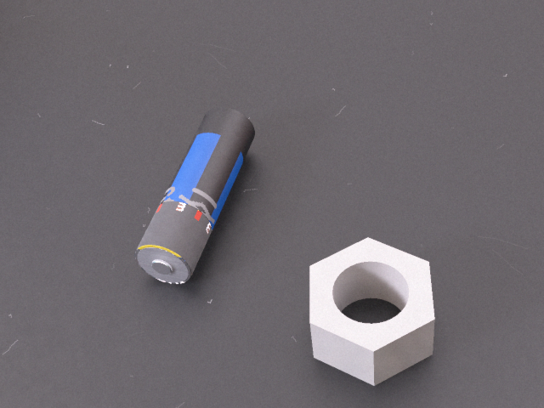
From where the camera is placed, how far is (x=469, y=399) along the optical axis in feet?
0.997

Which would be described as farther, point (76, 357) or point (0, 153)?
point (0, 153)

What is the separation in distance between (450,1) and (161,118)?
0.140m

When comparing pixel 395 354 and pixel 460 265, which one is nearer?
pixel 395 354

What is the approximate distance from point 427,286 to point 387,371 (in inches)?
1.18

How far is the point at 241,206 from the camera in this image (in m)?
0.365

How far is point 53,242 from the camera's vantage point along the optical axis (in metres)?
0.362

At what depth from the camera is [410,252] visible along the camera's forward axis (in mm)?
344

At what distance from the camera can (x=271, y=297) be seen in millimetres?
336

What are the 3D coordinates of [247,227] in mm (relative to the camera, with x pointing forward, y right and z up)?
(358, -9, -9)

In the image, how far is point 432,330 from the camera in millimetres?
304

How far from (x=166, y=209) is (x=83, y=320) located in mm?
48

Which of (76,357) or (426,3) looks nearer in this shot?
(76,357)

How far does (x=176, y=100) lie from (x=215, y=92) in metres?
0.017

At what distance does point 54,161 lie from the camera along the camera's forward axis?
1.279ft

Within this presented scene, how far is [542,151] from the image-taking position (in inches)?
14.55

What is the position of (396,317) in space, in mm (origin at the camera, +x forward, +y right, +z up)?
(302, 39, -35)
